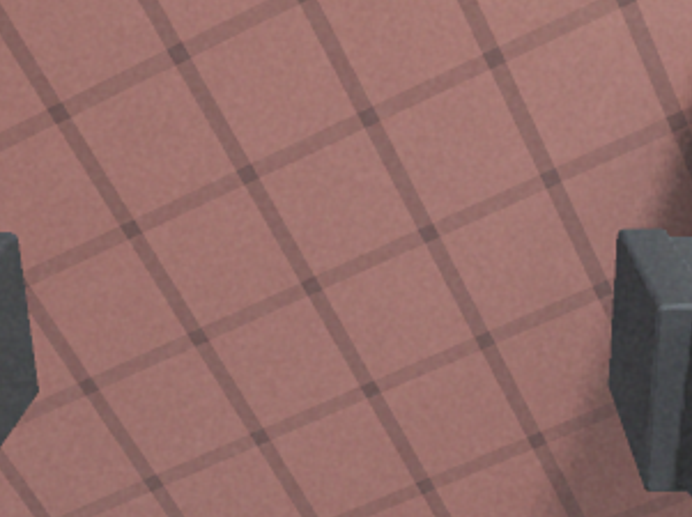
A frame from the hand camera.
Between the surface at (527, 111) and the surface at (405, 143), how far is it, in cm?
4.4
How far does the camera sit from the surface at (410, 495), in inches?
16.5
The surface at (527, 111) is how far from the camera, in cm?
35.4
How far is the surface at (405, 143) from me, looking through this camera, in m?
0.362
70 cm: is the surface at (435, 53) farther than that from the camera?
no
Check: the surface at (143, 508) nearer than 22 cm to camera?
no
